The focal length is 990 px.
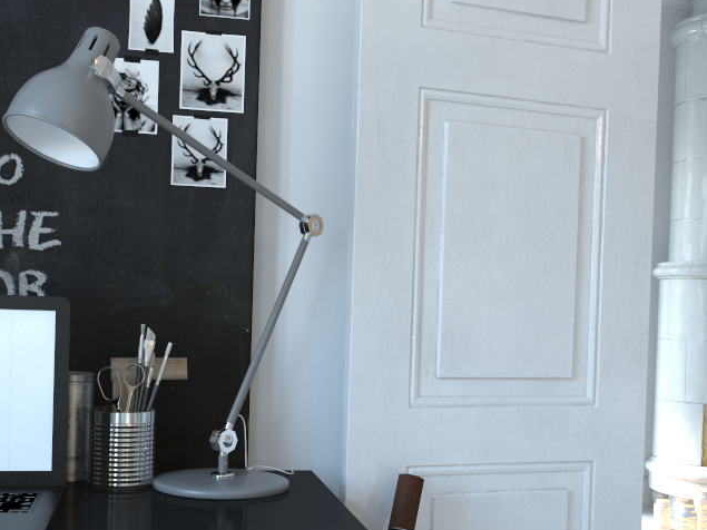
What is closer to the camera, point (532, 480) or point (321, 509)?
point (321, 509)

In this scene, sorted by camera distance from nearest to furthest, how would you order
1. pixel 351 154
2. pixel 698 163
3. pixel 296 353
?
pixel 351 154, pixel 296 353, pixel 698 163

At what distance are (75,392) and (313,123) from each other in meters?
0.72

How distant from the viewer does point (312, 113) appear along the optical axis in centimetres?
200

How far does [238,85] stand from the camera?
1.92 metres

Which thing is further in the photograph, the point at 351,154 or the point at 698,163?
the point at 698,163

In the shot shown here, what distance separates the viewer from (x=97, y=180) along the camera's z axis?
1855mm

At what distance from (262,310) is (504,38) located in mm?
714

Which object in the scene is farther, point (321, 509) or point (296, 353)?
point (296, 353)

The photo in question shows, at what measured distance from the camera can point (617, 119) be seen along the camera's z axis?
80.2 inches

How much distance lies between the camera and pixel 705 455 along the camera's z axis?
4901mm

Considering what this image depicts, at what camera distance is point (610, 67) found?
6.68ft

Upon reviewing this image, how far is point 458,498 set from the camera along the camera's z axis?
1891mm

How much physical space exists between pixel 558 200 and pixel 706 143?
340 cm

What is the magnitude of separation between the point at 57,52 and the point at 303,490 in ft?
3.02

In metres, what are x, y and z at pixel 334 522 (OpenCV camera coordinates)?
(-0.03, 0.37, 1.41)

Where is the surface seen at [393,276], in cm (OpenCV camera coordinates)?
(8, 2, 185)

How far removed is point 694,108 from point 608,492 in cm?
358

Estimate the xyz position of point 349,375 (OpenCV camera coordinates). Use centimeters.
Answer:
(-1, 21, 182)

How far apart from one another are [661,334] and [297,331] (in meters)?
3.65

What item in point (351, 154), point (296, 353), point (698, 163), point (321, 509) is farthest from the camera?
point (698, 163)

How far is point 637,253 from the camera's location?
2.05 metres

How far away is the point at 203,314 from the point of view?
1.88 m
